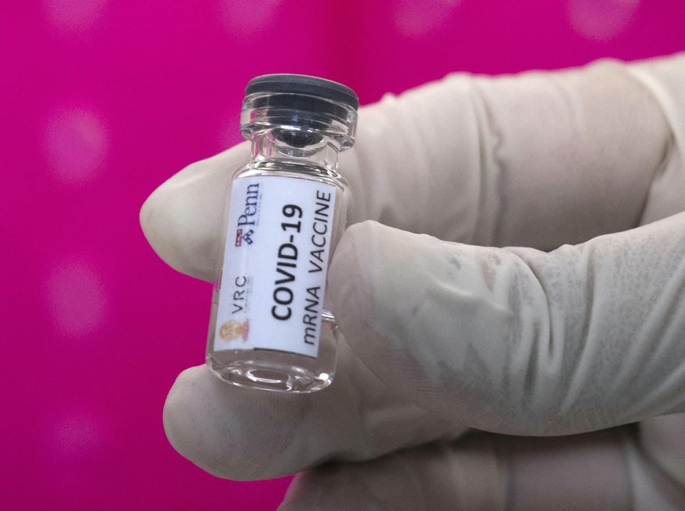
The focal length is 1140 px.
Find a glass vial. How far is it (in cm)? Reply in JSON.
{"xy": [283, 238], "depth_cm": 12.3}
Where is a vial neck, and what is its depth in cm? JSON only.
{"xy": [295, 149], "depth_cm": 13.4}
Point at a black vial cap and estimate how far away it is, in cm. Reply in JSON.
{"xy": [303, 88], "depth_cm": 12.6}
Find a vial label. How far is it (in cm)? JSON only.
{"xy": [275, 264], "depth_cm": 12.3}
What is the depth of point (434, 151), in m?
0.157
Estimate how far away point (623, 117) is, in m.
0.161
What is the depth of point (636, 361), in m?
0.121
